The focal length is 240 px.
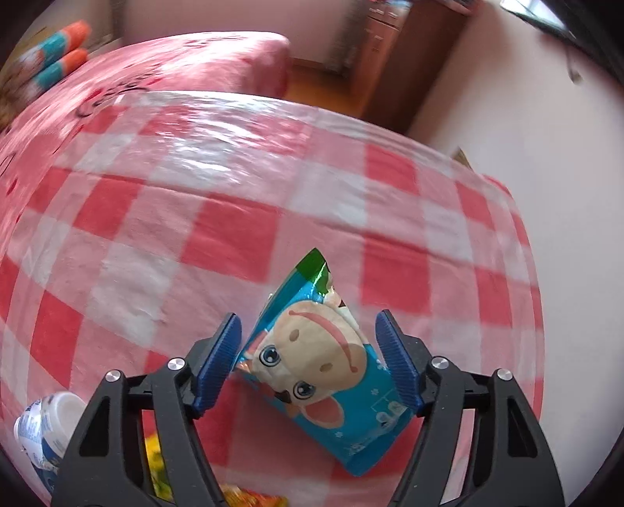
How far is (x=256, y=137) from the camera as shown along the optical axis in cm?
19.3

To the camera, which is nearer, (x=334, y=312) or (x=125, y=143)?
(x=334, y=312)

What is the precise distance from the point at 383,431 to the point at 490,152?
2.974 ft

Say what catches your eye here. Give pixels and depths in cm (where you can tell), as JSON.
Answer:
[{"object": "blue foil snack bag", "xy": [324, 375], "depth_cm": 9.1}, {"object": "red-and-white checked cloth", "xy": [233, 242], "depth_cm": 14.5}, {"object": "white wall", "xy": [527, 116]}, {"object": "blue label", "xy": [43, 433]}, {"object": "yellow-orange wrapper", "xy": [155, 467]}, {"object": "pink bed", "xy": [195, 66], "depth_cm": 46.4}]

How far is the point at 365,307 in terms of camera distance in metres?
0.144

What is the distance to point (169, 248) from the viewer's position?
0.134 meters

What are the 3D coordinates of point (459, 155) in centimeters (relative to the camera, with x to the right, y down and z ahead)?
(61.9, -40.9, 77.9)

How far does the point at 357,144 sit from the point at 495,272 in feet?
0.621

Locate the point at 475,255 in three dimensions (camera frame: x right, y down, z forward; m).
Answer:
(0.158, 0.001, 0.187)

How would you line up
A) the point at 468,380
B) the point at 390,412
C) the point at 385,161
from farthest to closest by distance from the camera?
1. the point at 385,161
2. the point at 390,412
3. the point at 468,380

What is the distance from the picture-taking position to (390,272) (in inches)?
6.24

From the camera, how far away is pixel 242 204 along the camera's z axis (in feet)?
0.520

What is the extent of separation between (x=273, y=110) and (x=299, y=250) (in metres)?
0.165

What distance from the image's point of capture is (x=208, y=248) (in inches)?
5.51

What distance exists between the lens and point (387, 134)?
0.239m

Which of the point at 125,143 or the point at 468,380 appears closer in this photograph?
the point at 468,380

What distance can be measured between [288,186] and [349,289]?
0.287ft

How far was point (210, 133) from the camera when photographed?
186 millimetres
